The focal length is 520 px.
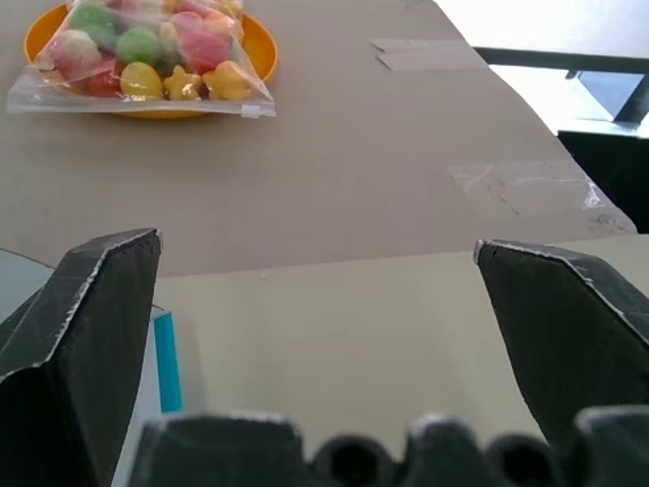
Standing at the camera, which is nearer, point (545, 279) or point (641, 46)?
point (545, 279)

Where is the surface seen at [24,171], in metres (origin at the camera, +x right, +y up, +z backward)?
(-0.189, 0.045, -0.313)

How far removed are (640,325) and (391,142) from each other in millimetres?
360

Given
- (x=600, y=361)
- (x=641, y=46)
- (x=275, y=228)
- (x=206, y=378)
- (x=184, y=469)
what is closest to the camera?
(x=184, y=469)

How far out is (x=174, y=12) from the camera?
0.375 metres

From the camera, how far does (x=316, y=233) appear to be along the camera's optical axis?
32.4 cm

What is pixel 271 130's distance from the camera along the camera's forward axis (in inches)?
15.59

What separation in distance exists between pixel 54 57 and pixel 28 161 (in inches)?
2.97

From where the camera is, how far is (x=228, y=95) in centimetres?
35.9

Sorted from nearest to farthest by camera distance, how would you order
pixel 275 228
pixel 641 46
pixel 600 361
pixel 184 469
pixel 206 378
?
pixel 184 469, pixel 600 361, pixel 206 378, pixel 275 228, pixel 641 46

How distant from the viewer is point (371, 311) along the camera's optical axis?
288 millimetres

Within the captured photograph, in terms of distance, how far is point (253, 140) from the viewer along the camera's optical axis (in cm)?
38.3

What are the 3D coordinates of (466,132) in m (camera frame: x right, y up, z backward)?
(0.120, 0.095, -0.451)

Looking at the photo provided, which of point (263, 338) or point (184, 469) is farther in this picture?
point (263, 338)

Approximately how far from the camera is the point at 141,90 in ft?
1.108

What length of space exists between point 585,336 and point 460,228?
0.949ft

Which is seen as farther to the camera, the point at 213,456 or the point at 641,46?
the point at 641,46

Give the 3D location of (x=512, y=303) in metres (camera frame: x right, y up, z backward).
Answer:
(0.033, -0.010, -0.094)

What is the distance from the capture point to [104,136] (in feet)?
1.159

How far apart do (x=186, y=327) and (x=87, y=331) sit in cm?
19.7

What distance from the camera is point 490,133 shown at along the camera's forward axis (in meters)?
0.456

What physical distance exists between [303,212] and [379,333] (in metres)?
0.098
